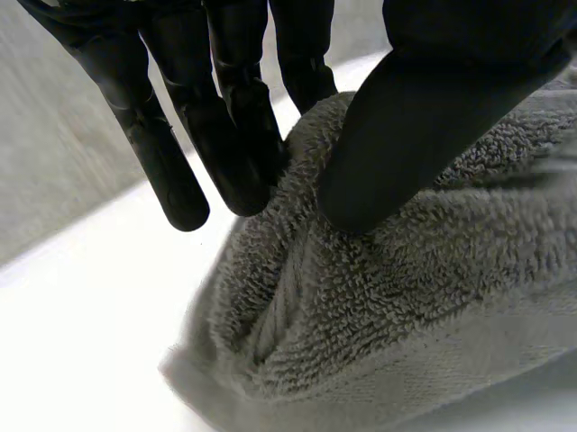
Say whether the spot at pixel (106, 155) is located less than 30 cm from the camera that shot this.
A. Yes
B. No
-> B
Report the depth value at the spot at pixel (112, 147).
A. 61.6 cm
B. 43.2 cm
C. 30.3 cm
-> A
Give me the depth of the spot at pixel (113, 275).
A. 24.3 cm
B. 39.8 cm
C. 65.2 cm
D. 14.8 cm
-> B
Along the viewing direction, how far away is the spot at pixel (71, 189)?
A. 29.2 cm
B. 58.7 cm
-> B
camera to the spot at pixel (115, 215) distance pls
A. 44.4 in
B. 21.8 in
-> B
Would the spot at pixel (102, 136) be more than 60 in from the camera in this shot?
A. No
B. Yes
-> A
